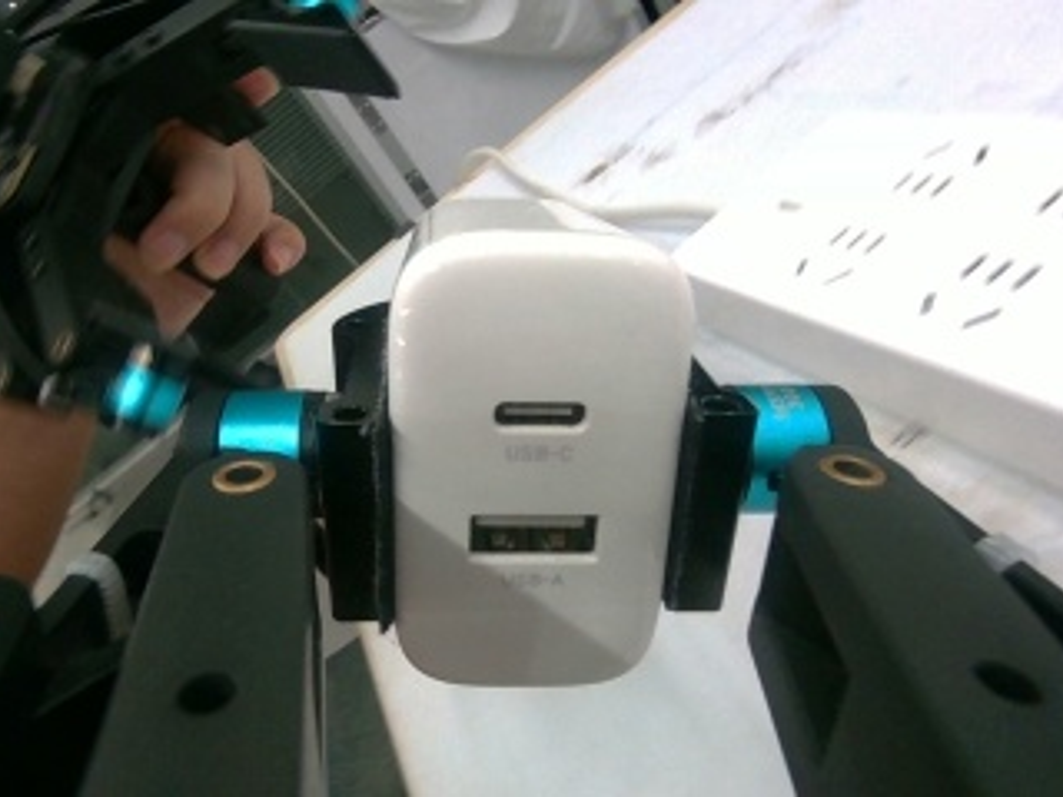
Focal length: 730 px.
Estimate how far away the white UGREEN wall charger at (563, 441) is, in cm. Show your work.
Physical size ≈ 3.1 cm
Opposite edges: (393, 441), (679, 441)
Apparent size = 679 - 393 = 286 px
Depth = focal length · physical size / apparent size = 730 · 3.1 / 286 = 7.9 cm
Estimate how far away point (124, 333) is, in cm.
16.6
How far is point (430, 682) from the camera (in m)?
0.22
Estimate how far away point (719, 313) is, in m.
0.24
